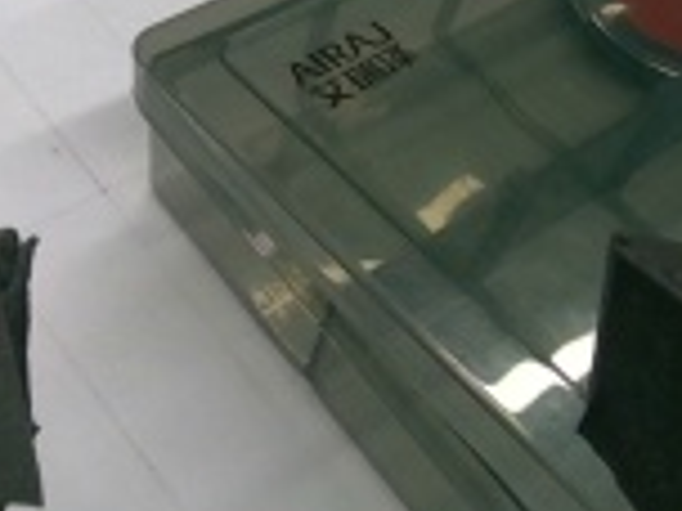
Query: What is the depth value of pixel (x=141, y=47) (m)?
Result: 0.193
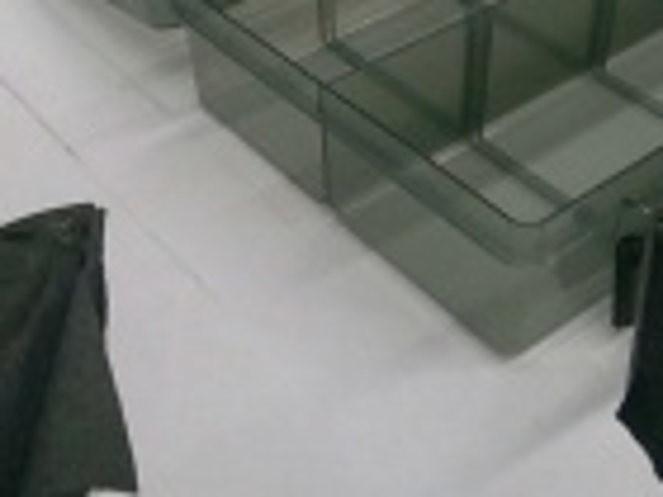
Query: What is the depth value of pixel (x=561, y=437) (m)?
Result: 0.214
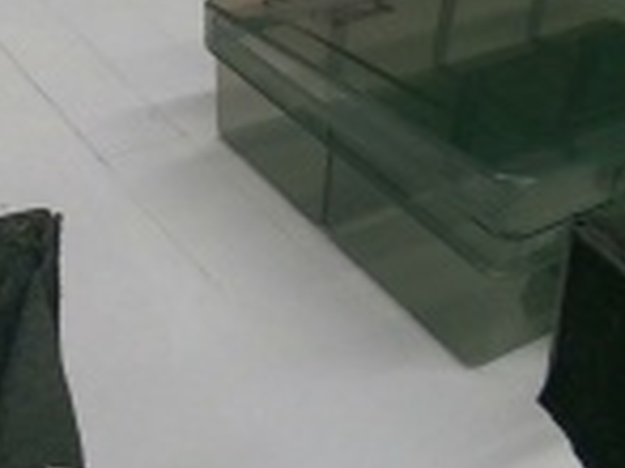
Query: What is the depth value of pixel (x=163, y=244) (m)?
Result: 0.260
